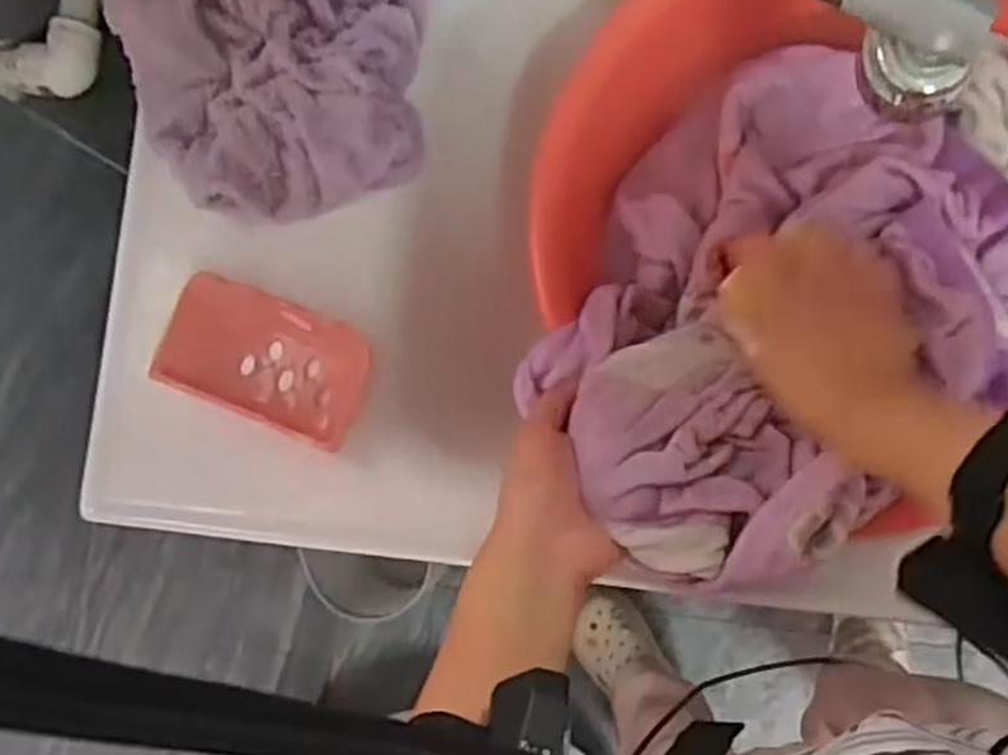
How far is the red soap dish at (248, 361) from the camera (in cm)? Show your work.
Edges: (169, 319), (364, 398)
Actual span ≈ 12.9 cm
Span in the image = √((364 − 169)² + (398 − 319)²) = 210 px
Focal length ≈ 950 px
Depth = focal length × actual span ÷ span in the image = 950 × 12.9 ÷ 210 = 58.4 cm
